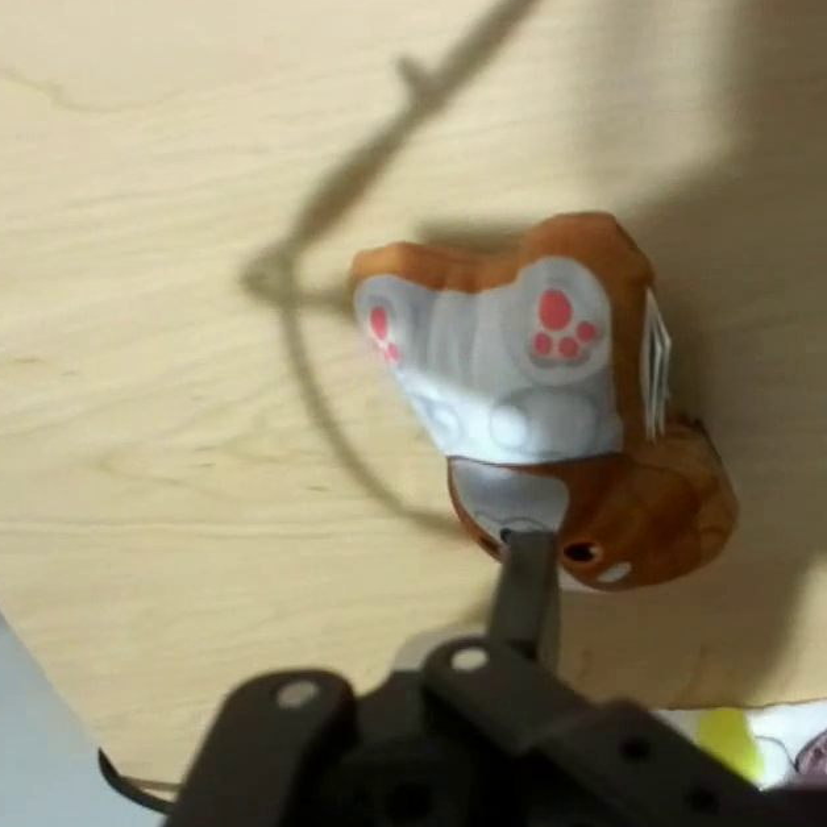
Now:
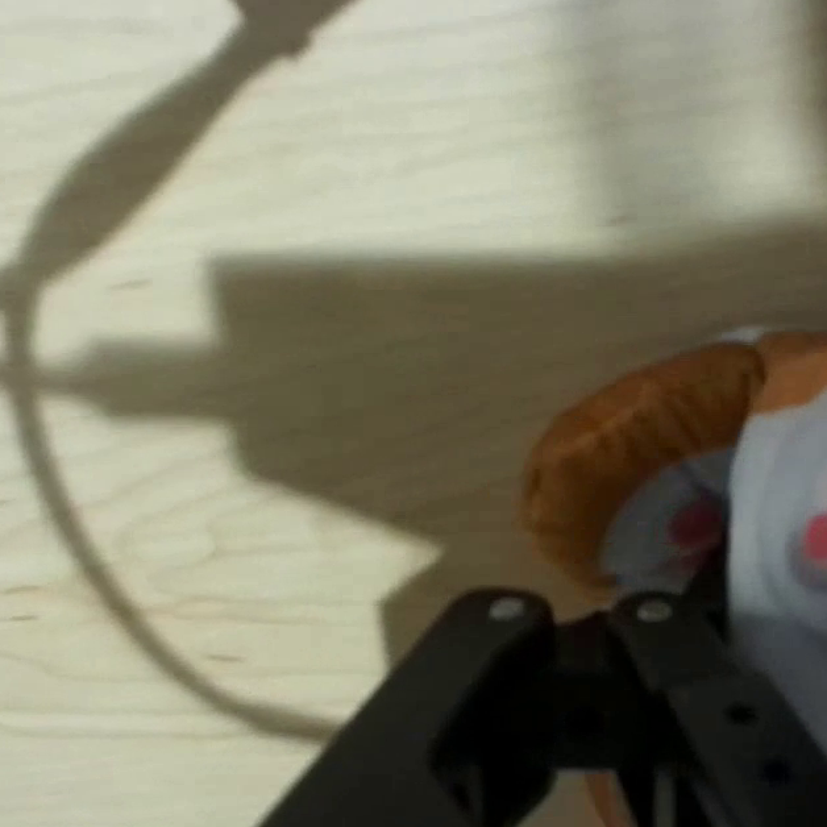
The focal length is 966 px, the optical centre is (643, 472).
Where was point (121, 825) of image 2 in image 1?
[263, 594]
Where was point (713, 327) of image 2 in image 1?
hidden
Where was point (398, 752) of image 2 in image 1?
on the gripper
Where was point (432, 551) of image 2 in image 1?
hidden
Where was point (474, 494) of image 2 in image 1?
hidden
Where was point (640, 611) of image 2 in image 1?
on the gripper
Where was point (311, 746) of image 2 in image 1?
[372, 542]
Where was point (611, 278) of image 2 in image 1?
hidden
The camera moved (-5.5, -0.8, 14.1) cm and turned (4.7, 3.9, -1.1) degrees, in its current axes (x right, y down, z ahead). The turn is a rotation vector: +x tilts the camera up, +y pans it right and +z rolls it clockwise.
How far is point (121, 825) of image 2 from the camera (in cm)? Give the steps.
Match in image 1: (263, 594)
Lens distortion: small
Without the rotation = (263, 594) rotated by (-4.7, -3.9, 1.1) degrees = (176, 672)
Shift in y = 672 - 825 = -153 px
Pixels from centre = 672 - 472 = 200 px
Depth = (focal length * move down - pixels from centre * move ahead) / shift = (966 * (-0.8) - 200 * 14.1) / (-153) = (-772.8 - 2820) / (-153) = -3592.8 / (-153) = 23.5 cm
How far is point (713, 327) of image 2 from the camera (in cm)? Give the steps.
Match in image 1: hidden, so can't triangulate
Depth by eye ≈ 16.9 cm
